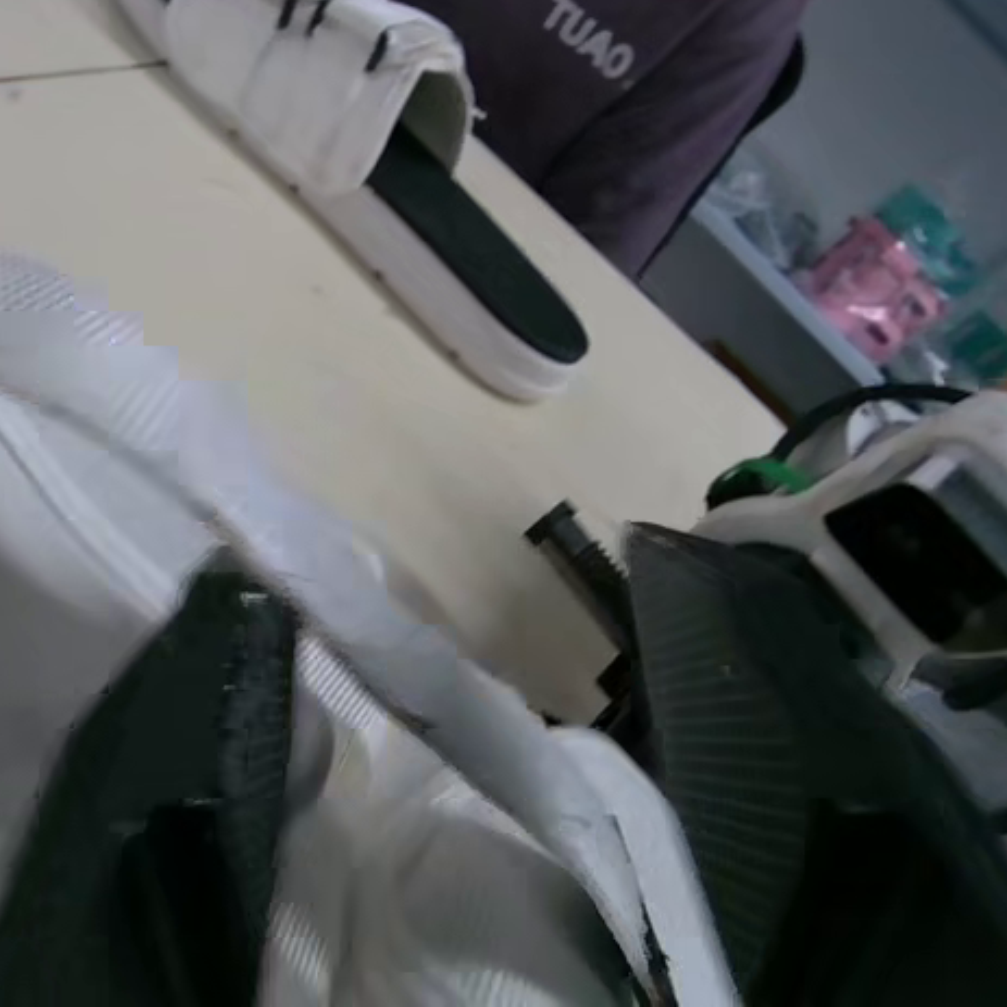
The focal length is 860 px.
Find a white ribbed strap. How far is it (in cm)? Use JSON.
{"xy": [303, 55], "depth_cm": 32.9}
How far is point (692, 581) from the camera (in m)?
0.085
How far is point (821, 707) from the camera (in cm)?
6.5
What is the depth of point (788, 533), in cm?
20.5
